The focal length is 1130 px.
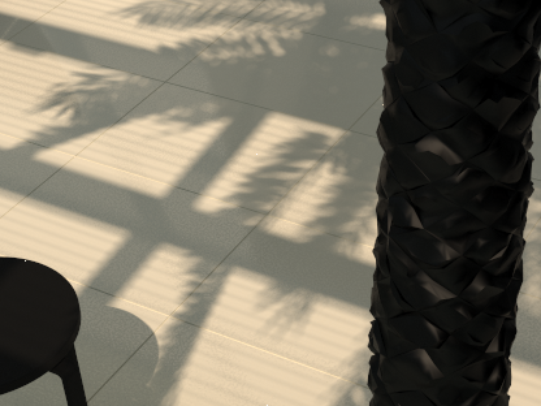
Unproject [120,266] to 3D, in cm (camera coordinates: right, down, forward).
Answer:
(-68, 28, 514)

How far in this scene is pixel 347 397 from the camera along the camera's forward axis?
4.38 meters

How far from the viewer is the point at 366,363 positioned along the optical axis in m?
4.54

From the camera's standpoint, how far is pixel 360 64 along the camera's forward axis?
6525 millimetres

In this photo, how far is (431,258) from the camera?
6.31ft

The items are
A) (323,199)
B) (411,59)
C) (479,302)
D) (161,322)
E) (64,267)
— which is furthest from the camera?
(323,199)

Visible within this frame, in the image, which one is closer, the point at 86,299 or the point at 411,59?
the point at 411,59

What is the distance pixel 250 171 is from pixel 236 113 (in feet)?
1.80

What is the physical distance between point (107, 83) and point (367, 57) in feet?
4.76

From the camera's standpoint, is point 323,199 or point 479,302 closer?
point 479,302

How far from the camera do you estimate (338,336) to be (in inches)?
184

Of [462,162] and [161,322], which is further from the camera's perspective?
[161,322]

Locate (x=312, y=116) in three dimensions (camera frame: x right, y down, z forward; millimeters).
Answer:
(218, -437, 6102)

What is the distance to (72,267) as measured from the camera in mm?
5144

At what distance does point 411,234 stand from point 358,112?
166 inches

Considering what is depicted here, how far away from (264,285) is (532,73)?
10.7 feet

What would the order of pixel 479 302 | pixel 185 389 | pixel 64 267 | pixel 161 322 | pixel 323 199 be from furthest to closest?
pixel 323 199 → pixel 64 267 → pixel 161 322 → pixel 185 389 → pixel 479 302

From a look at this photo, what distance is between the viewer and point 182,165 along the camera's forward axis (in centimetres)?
578

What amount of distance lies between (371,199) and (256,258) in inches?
26.8

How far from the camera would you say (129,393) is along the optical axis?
4.45 m

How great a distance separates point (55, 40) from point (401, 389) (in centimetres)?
519

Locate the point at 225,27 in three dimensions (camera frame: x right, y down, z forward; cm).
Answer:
(-27, -100, 695)

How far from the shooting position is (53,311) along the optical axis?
369 cm
